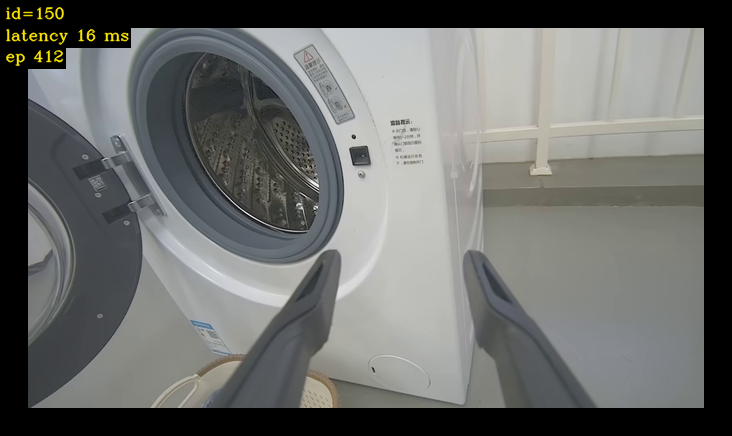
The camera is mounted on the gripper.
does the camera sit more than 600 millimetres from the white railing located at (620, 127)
yes
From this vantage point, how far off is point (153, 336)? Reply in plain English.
It's about 841 millimetres away.
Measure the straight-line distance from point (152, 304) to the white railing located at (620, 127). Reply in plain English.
Just about 1471 millimetres.
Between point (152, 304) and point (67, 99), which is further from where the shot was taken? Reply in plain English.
That would be point (152, 304).
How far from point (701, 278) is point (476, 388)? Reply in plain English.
About 553 millimetres apart.
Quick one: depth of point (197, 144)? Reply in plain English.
Around 514 millimetres.
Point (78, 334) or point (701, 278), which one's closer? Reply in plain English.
The nearer one is point (78, 334).
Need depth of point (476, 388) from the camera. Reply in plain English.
Around 522 millimetres.
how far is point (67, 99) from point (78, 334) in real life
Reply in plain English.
Roughly 330 millimetres in a straight line.
